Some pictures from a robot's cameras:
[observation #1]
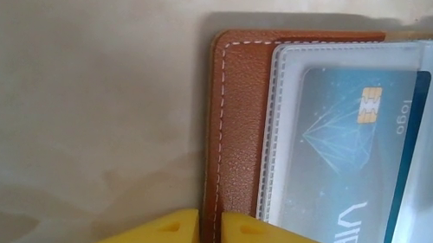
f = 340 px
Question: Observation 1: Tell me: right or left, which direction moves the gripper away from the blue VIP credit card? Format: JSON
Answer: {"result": "left"}

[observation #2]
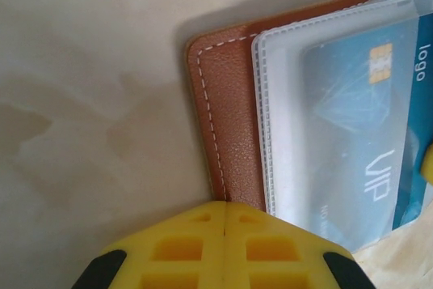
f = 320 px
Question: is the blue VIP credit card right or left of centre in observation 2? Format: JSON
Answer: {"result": "right"}

